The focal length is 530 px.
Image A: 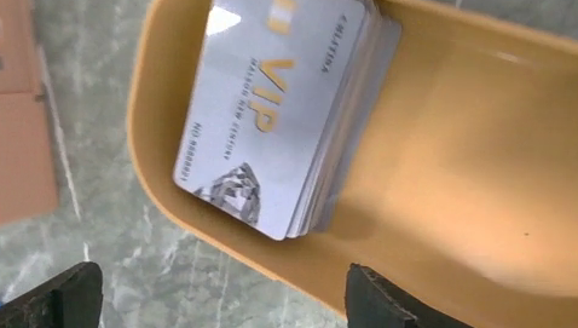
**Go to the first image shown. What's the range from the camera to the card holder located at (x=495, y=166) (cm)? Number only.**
18.8

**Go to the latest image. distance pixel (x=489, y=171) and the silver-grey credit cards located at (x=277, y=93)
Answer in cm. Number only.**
7.8

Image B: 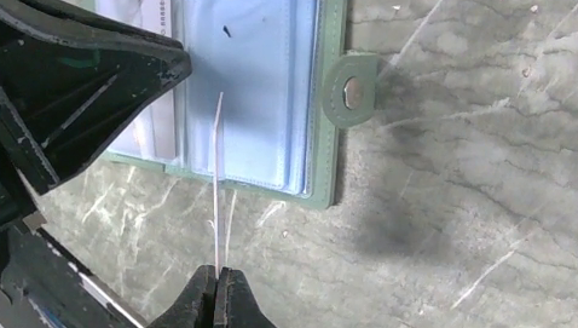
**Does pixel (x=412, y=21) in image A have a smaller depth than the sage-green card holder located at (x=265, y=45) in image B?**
yes

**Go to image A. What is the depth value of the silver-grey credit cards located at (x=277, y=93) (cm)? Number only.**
18.6

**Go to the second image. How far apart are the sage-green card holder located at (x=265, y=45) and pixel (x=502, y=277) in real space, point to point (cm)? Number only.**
12.6

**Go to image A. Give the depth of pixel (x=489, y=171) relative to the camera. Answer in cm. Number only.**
18.9

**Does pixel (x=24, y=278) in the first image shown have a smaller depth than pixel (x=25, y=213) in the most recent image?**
no

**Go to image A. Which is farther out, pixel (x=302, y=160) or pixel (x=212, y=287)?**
pixel (x=212, y=287)

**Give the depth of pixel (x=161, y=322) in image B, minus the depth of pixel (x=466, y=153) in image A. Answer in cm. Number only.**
-9.5

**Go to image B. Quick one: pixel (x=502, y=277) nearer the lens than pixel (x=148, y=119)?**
yes

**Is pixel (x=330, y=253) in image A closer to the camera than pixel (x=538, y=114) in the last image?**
no

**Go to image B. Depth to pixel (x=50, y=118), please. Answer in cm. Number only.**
19.4

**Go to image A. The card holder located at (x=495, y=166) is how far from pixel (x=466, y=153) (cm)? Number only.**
1.1

